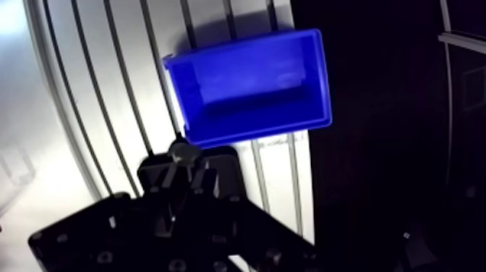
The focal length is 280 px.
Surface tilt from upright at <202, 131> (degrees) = 10
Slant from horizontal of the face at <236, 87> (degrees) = 1
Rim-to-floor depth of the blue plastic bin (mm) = 73
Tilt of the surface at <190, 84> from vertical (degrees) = 29
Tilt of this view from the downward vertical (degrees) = 23
